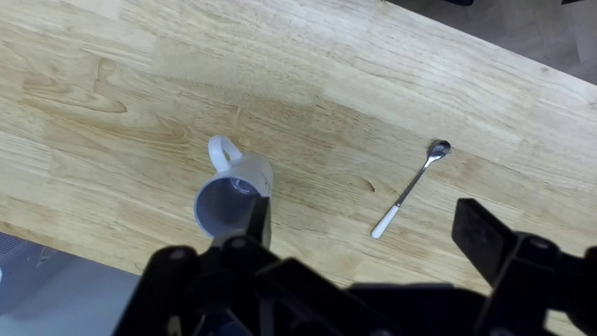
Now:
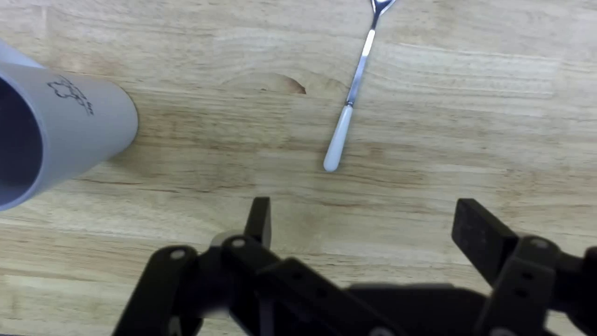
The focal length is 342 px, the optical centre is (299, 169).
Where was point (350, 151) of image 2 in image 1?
[389, 229]
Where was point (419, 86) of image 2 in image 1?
[440, 205]
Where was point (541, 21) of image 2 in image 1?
[519, 189]
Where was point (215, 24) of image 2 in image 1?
[335, 142]
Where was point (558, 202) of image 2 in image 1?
hidden
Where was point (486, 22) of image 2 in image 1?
[488, 181]
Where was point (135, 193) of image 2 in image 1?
hidden
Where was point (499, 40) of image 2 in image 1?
[492, 193]
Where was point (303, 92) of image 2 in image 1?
[373, 191]
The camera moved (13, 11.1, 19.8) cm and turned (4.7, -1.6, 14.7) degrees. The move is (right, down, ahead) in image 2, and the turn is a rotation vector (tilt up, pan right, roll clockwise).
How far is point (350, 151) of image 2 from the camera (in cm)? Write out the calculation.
Match in image 1: (389, 229)
Lens distortion: small
Without the rotation = (389, 229) rotated by (-4.7, 1.6, -14.7) degrees = (417, 232)
Shift in y = 232 - 151 = 81 px
Pixels from centre = 232 - 169 = 63 px
Depth = (focal length * move down - pixels from centre * move ahead) / shift = (342 * 11.1 - 63 * 19.8) / 81 = (3796.2 - 1247.4) / 81 = 2548.8 / 81 = 31.5 cm
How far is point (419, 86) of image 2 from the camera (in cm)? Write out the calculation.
Match in image 1: (440, 205)
Lens distortion: small
Without the rotation = (440, 205) rotated by (-4.7, 1.6, -14.7) degrees = (461, 195)
Shift in y = 195 - 86 = 109 px
Pixels from centre = 195 - 169 = 26 px
Depth = (focal length * move down - pixels from centre * move ahead) / shift = (342 * 11.1 - 26 * 19.8) / 109 = (3796.2 - 514.8) / 109 = 3281.4 / 109 = 30.1 cm
